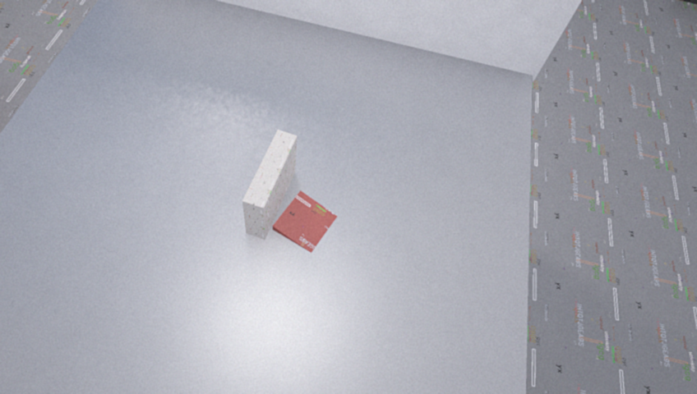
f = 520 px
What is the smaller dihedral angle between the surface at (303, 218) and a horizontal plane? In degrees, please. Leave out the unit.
10
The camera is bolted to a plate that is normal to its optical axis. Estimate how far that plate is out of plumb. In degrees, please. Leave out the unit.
58
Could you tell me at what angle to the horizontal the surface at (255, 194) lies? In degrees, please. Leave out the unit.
0
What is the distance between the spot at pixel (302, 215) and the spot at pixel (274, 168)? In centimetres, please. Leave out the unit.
14
